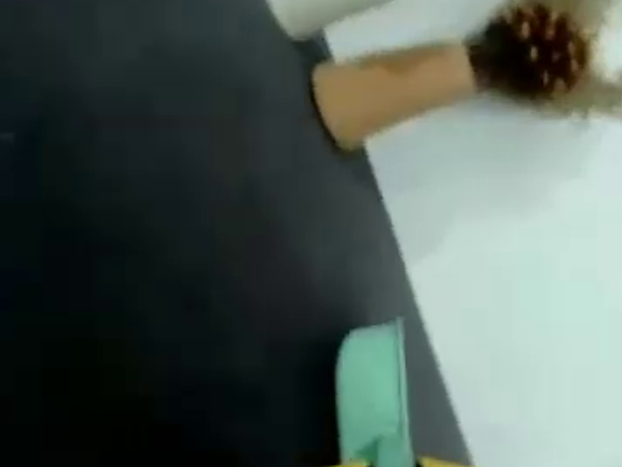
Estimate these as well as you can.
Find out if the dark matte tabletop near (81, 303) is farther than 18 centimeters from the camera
nope
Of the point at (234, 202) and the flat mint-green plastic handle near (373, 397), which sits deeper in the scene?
the point at (234, 202)
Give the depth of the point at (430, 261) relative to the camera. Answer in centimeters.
about 50.9 centimeters
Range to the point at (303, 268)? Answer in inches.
about 8.5 inches
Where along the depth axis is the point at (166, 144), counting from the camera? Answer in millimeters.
about 136 millimeters
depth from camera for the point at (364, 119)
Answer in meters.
about 0.323 meters
